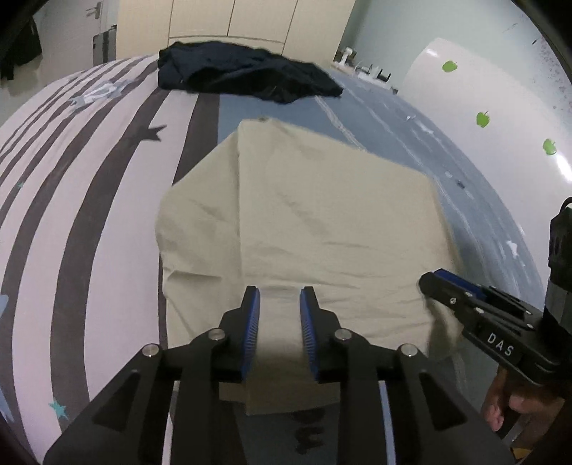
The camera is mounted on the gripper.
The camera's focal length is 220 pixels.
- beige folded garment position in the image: (322, 222)
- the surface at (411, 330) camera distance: 13.1cm
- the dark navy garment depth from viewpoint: 33.3cm
